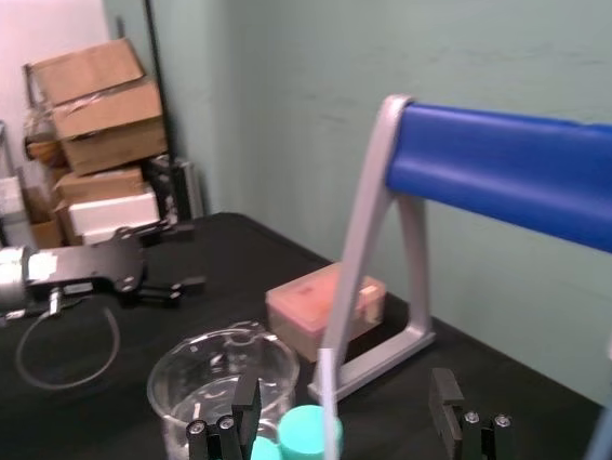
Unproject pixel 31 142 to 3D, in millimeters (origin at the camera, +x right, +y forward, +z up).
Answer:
(-1243, 1964, 398)

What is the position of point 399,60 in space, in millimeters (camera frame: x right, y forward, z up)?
(177, 803, 322)

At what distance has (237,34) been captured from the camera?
125.3cm

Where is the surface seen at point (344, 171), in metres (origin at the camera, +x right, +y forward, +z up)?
(0.092, 1.023, 0.140)

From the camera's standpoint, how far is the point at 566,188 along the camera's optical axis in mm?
247

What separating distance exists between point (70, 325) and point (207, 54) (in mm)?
1153

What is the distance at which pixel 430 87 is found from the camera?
762mm

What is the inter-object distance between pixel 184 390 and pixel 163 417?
0.226 ft

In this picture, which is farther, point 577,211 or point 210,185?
point 210,185

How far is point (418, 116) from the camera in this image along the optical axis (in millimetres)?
326

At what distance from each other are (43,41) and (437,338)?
251.7cm

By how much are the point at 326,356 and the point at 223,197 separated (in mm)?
1494

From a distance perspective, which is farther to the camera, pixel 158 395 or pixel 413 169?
pixel 413 169

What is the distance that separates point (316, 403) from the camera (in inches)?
16.04

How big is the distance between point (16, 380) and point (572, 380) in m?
0.787

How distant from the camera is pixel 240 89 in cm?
132.5

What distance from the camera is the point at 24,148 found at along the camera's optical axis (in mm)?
2223

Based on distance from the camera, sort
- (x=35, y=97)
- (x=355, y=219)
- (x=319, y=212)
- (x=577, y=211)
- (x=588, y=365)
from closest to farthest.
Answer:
(x=577, y=211) → (x=355, y=219) → (x=588, y=365) → (x=319, y=212) → (x=35, y=97)

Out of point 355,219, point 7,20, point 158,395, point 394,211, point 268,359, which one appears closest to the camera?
point 158,395

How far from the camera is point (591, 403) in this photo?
0.389 meters

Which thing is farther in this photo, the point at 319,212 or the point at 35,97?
the point at 35,97

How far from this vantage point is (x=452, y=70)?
0.720m

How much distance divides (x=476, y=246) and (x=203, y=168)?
1248 mm
